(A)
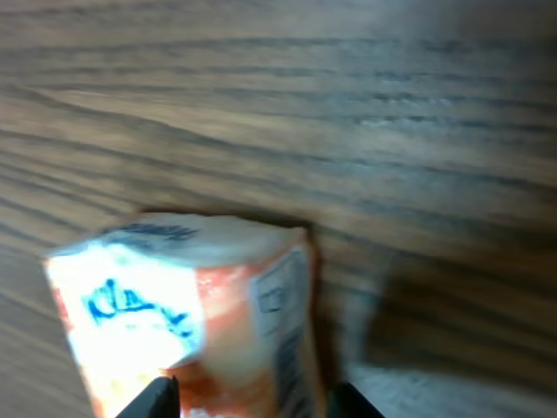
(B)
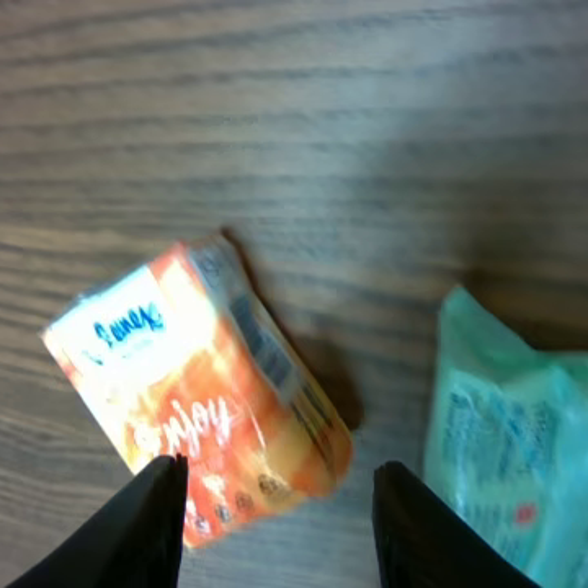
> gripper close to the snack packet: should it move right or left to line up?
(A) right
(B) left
(B)
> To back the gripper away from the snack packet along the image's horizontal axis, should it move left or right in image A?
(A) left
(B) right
(B)
